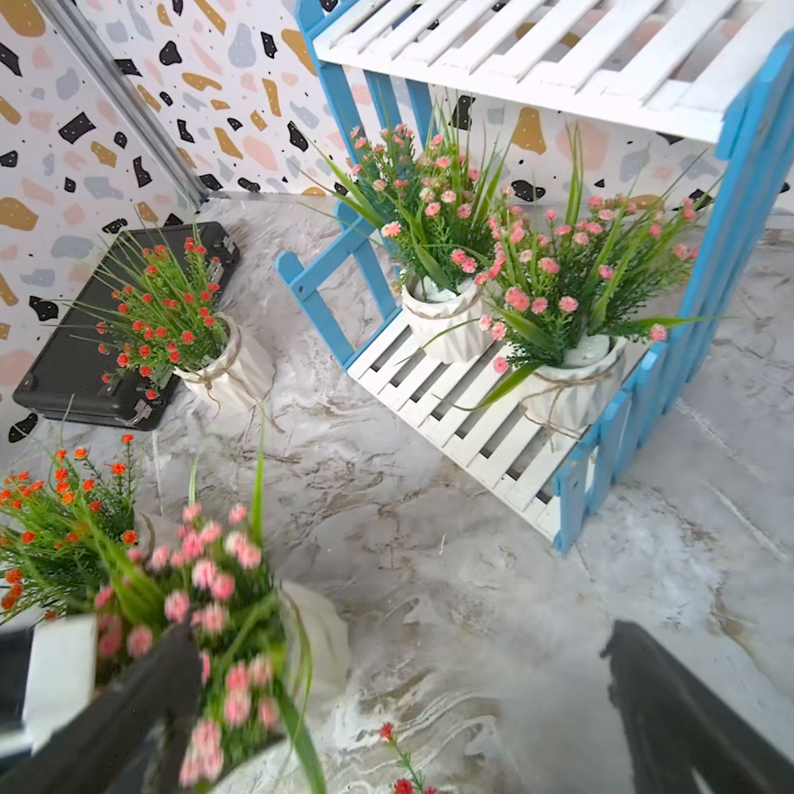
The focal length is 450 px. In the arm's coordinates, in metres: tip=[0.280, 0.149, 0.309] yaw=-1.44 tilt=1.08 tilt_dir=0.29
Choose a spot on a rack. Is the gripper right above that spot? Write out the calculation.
Rack: pixel (735, 94)
Going straight down, the gripper lands at: (523, 698)
Gap right in the picture ~ 0.126 m
Gap up in the picture ~ 0.174 m
Picture right, in the arm's axes = (cos(yaw), sin(yaw)) = (cos(-1.44), sin(-1.44)) = (0.130, -0.991)
Picture up, in the arm's axes = (-sin(yaw), cos(yaw)) = (0.991, 0.130)
Move = gap right * picture right + gap up * picture up = 0.126 * (0.130, -0.991) + 0.174 * (0.991, 0.130) = (0.189, -0.102) m
Goal = tip + move = (0.280, 0.149) + (0.189, -0.102) = (0.469, 0.047) m
Distance to move = sqrt(0.189**2 + (-0.102)**2) = 0.215 m
Lined up (within 0.02 m)? 0.215 >= 0.02, so no
